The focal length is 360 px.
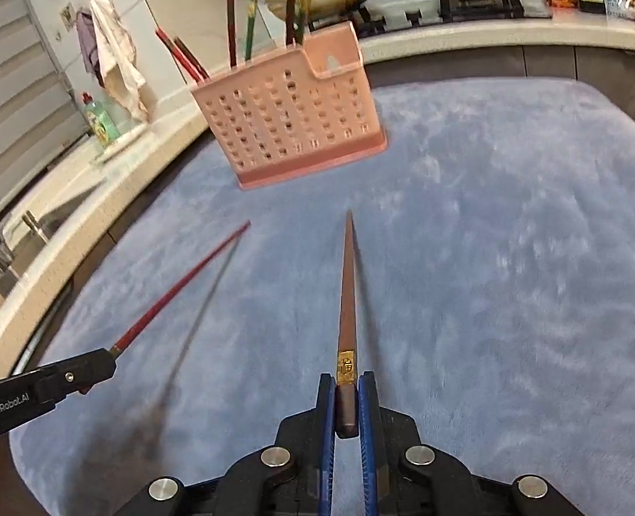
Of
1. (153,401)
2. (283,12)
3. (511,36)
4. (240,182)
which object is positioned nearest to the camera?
(153,401)

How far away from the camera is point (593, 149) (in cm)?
27.6

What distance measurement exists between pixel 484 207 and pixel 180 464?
0.953 ft

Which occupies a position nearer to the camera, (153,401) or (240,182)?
(153,401)

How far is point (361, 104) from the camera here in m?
0.362

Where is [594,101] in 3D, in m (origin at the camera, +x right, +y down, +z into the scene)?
(0.362, -0.226, 0.350)

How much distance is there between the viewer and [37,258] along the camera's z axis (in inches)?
18.79

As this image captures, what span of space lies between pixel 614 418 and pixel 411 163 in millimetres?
293

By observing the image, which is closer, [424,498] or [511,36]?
[424,498]

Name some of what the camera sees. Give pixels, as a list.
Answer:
- brown chopstick (347, 301)

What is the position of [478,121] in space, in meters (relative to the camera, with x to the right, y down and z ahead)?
(0.186, -0.168, 0.382)

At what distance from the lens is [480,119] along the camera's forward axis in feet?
1.263

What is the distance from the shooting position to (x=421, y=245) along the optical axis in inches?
10.26

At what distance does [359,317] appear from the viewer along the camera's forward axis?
23.3 centimetres

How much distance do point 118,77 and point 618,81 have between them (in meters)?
1.257

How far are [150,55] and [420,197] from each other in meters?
0.916

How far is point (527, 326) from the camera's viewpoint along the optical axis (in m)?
0.181

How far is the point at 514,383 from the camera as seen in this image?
161 millimetres
